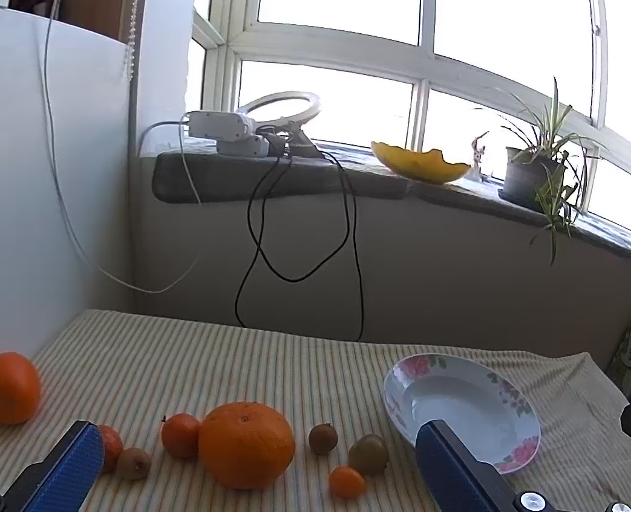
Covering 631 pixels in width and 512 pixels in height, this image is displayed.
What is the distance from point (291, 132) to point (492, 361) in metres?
0.578

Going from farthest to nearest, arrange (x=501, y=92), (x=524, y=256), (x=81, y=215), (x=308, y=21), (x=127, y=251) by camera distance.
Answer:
(x=501, y=92) → (x=308, y=21) → (x=524, y=256) → (x=127, y=251) → (x=81, y=215)

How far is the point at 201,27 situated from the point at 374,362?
3.249 feet

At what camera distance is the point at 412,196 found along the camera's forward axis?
0.605 meters

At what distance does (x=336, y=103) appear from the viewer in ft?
4.265

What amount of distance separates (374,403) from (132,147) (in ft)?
1.774

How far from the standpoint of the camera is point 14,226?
288mm

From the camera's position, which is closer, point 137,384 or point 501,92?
point 137,384

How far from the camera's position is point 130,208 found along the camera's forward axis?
58.7 cm

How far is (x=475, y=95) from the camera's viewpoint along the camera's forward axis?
4.119ft

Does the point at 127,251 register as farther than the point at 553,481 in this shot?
Yes

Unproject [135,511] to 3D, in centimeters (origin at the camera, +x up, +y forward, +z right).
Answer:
(-17.8, 19.3, -12.3)

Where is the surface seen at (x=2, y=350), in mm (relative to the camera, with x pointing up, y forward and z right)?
(-85, 268, -315)

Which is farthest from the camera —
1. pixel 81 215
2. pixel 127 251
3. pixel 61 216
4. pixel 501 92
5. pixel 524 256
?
pixel 501 92

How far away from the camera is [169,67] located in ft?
2.154

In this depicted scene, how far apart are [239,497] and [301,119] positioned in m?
0.829

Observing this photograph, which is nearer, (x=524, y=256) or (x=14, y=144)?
(x=14, y=144)

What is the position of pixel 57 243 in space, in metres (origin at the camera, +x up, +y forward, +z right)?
(0.027, 0.375, -0.311)

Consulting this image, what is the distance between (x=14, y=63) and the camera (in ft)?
0.785

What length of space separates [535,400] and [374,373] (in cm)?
22.6

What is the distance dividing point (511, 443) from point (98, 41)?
69.1 centimetres

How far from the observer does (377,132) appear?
1.344m

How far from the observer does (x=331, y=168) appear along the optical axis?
1.935 ft
